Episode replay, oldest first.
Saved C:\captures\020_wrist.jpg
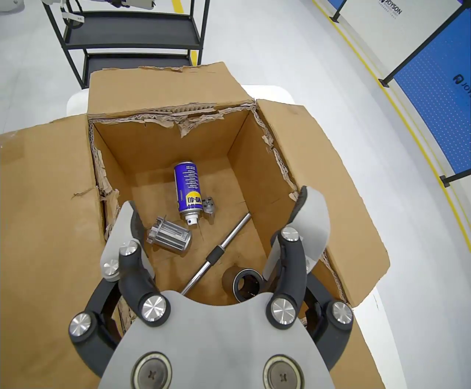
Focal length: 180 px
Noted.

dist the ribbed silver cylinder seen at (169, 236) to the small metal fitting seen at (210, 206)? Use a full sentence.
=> The small metal fitting seen at (210, 206) lies at a distance from the ribbed silver cylinder seen at (169, 236) of about 0.093 meters.
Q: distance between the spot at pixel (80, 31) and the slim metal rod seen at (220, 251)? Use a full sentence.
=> The slim metal rod seen at (220, 251) lies at a distance from the spot at pixel (80, 31) of about 1.410 meters.
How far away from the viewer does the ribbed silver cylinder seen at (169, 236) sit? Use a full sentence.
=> In this image, the depth of the ribbed silver cylinder seen at (169, 236) is roughly 0.283 meters.
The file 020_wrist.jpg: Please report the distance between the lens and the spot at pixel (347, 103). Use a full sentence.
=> Relative to the camera, the spot at pixel (347, 103) sits at a depth of 1.731 meters.
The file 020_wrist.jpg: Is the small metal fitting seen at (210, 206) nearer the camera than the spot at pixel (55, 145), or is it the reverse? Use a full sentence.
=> Of the small metal fitting seen at (210, 206) and the spot at pixel (55, 145), the shallower in depth is the spot at pixel (55, 145).
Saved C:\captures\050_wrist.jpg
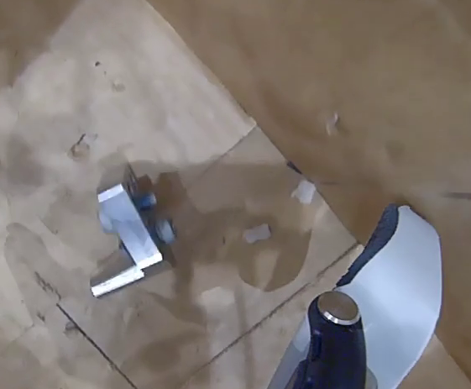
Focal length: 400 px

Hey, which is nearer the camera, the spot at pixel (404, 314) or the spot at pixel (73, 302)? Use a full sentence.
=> Between the spot at pixel (404, 314) and the spot at pixel (73, 302), the lens is nearest to the spot at pixel (404, 314).
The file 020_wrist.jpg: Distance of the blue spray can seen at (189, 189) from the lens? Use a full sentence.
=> Seen from the camera, the blue spray can seen at (189, 189) lies at a depth of 0.323 meters.
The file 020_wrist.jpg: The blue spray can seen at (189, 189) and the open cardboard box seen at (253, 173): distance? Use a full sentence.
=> The distance of the blue spray can seen at (189, 189) from the open cardboard box seen at (253, 173) is about 0.122 meters.
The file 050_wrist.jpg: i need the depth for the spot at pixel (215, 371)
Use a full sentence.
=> From where the picture was taken, the spot at pixel (215, 371) is about 0.175 meters away.
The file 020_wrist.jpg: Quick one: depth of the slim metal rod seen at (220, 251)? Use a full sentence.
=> Looking through the camera, the slim metal rod seen at (220, 251) is about 0.318 meters away.
